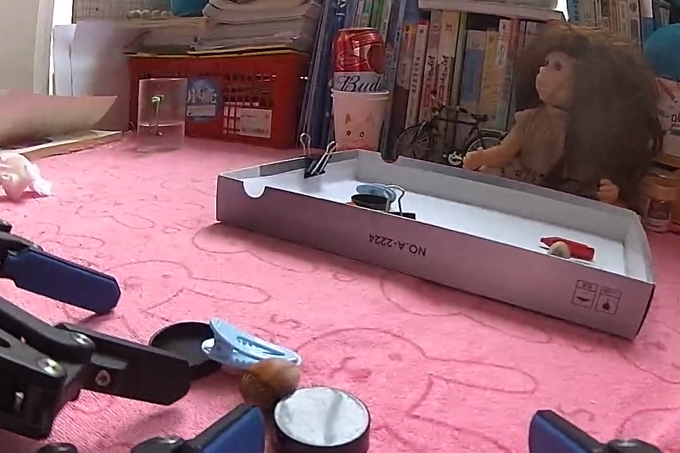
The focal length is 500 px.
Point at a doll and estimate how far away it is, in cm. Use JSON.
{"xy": [588, 132], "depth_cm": 49.1}
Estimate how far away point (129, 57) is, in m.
0.767
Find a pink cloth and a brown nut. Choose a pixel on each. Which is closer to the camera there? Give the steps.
Pink cloth: at (453, 373), depth: about 21.9 cm
Brown nut: at (269, 381), depth: about 17.1 cm
Depths: 17.1 < 21.9
Closer: brown nut
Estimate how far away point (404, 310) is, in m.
0.267
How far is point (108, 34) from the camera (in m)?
0.713
